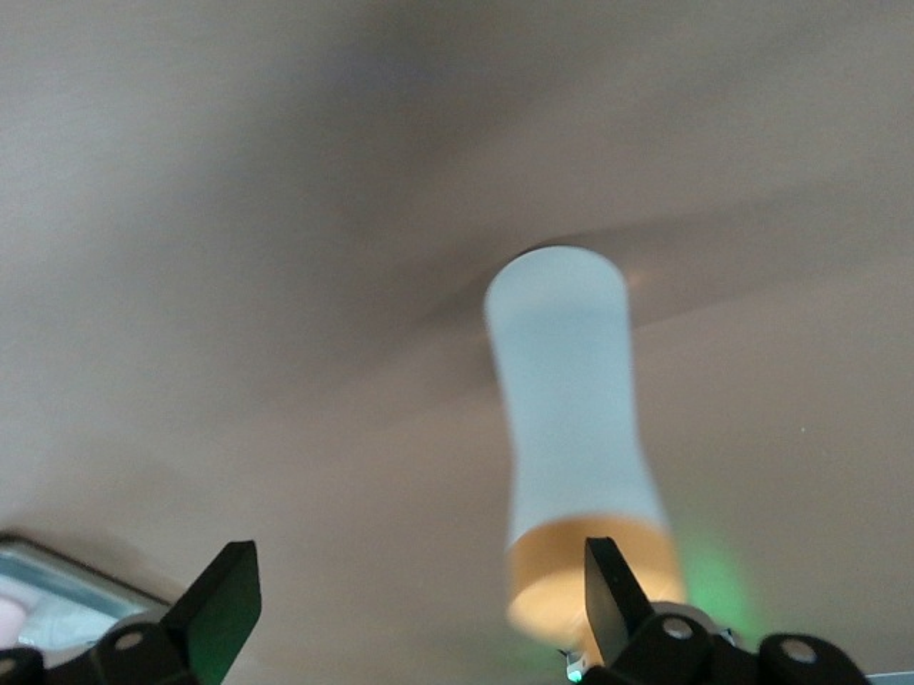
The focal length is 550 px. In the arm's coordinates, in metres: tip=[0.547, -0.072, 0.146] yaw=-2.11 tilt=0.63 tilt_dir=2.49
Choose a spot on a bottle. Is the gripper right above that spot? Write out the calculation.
Bottle: at (570, 414)
Where the gripper would land: (458, 264)
Offset right in the image ~ 0.049 m
Offset up in the image ~ -0.003 m
Image right, in the arm's axes = (cos(yaw), sin(yaw)) = (cos(-2.11), sin(-2.11)) = (-0.513, -0.858)
Image up, in the arm's axes = (-sin(yaw), cos(yaw)) = (0.858, -0.513)
Move = offset right * image right + offset up * image up = 0.049 * (-0.513, -0.858) + (-0.003) * (0.858, -0.513) = (-0.028, -0.041) m
Target = tip + move = (0.547, -0.072) + (-0.028, -0.041) = (0.519, -0.113) m
Distance to move = sqrt((-0.028)**2 + (-0.041)**2) = 0.050 m
Lined up (within 0.02 m)? 0.050 >= 0.02, so no
